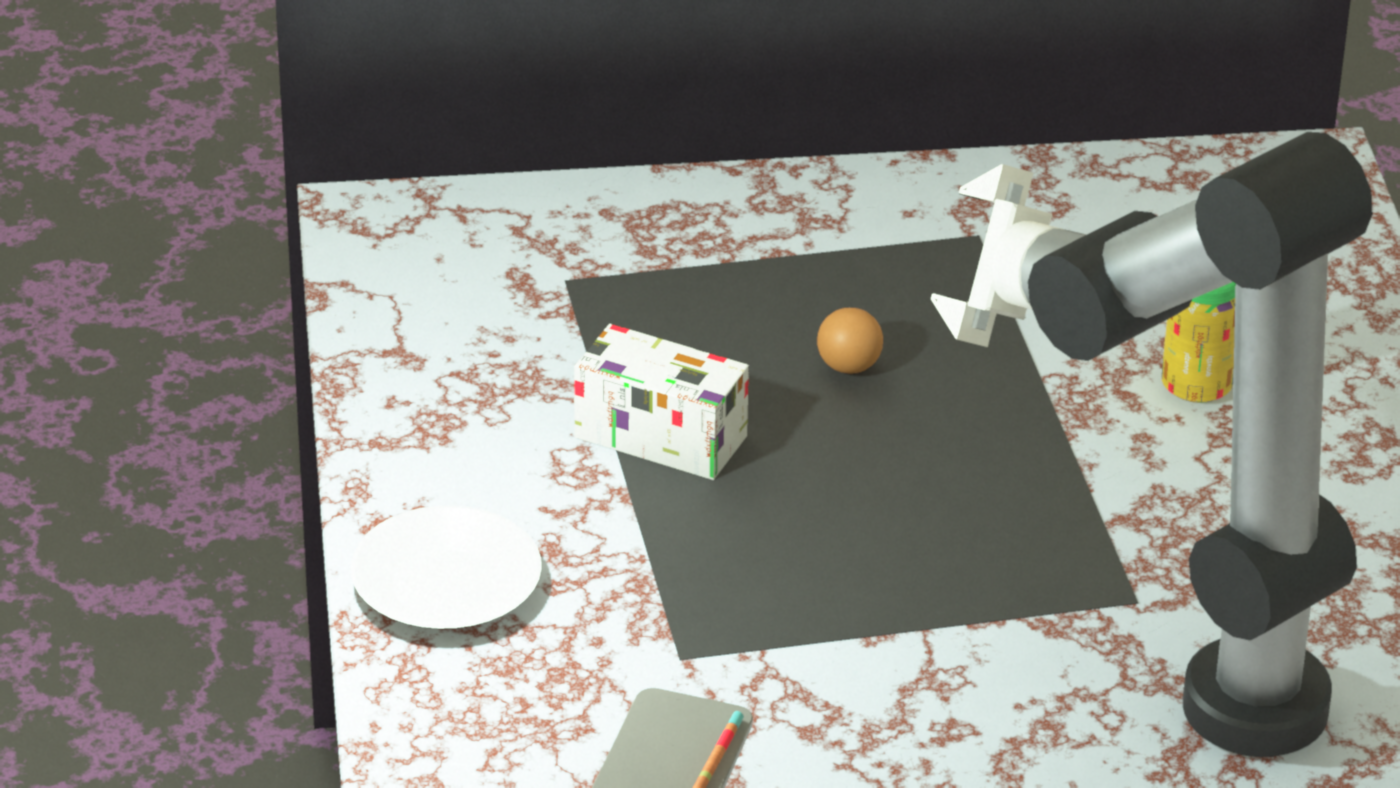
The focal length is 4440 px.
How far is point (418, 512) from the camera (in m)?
3.646
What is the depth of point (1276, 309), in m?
3.241
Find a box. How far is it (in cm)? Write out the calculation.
Location: (661, 401)
Endpoints: (574, 375), (746, 427)
Size in pixels = sqrt((746 - 574)**2 + (427 - 375)**2) = 180 px
True size ~ 15.1 cm
Depth = focal length * true size / size in pixels = 4440 * 15.1 / 180 = 372.5 cm
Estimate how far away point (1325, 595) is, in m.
3.402
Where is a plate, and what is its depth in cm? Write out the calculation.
Location: (445, 566)
Endpoints: (351, 567), (540, 567)
Size in pixels = 540 - 351 = 189 px
True size ~ 15.3 cm
Depth = focal length * true size / size in pixels = 4440 * 15.3 / 189 = 359.4 cm
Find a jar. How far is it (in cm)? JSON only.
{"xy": [1201, 347], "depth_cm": 377.1}
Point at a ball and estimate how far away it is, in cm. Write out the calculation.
Location: (850, 340)
Endpoints: (818, 340), (882, 340)
Size in pixels = 882 - 818 = 64 px
True size ~ 5.5 cm
Depth = focal length * true size / size in pixels = 4440 * 5.5 / 64 = 381.6 cm
